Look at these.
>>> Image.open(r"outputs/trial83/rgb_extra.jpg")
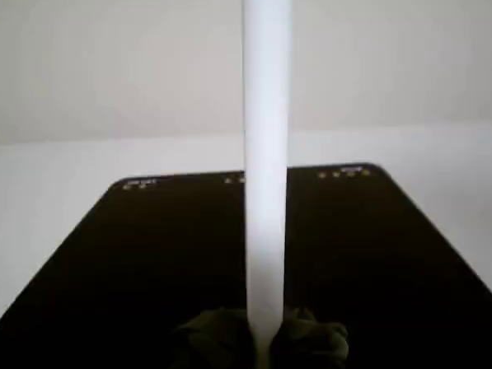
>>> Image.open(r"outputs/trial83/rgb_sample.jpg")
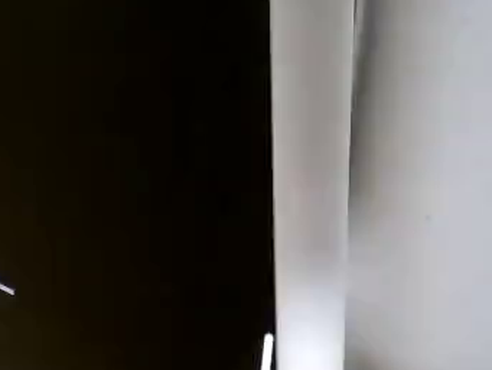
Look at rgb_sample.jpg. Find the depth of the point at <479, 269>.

about 0.095 meters

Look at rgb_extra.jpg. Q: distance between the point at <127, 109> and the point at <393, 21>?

about 0.353 meters

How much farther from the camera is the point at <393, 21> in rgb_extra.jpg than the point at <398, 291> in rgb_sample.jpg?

0.268 meters

